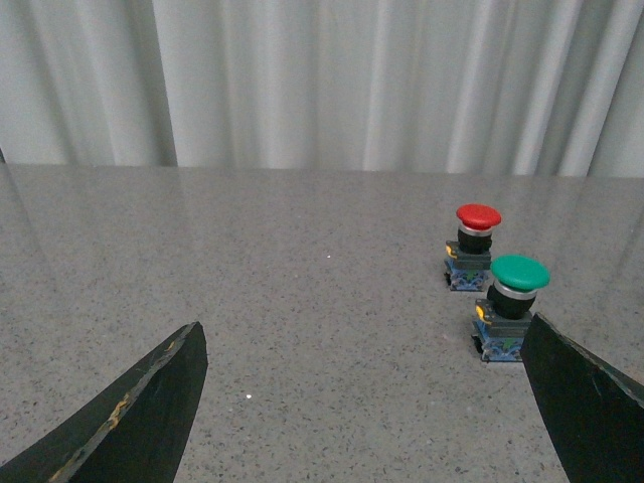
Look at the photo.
Do you need to move left to be aligned with the green button at pixel (519, 272)? -> no
For this image, determine the depth of the green button at pixel (519, 272). -> approx. 0.274 meters
